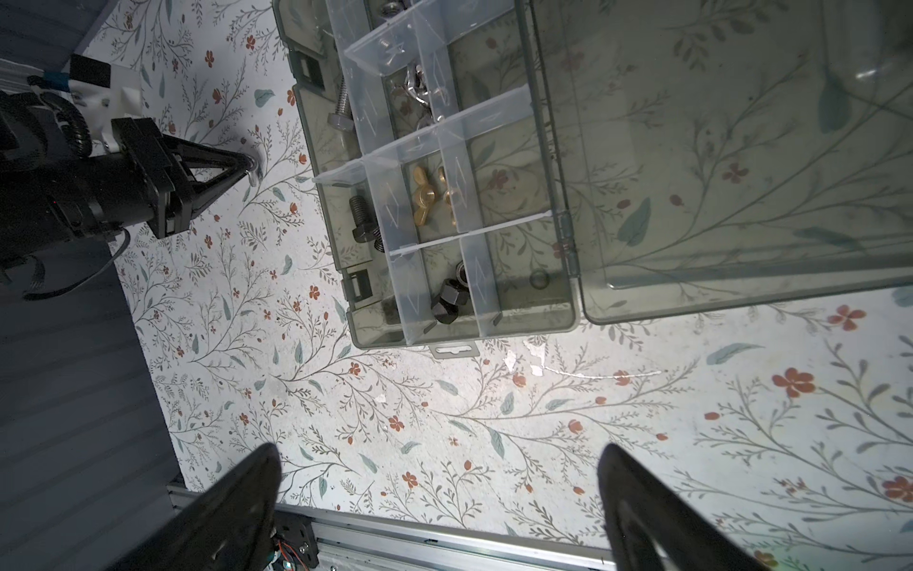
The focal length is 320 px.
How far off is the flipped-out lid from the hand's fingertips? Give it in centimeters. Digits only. 25.0
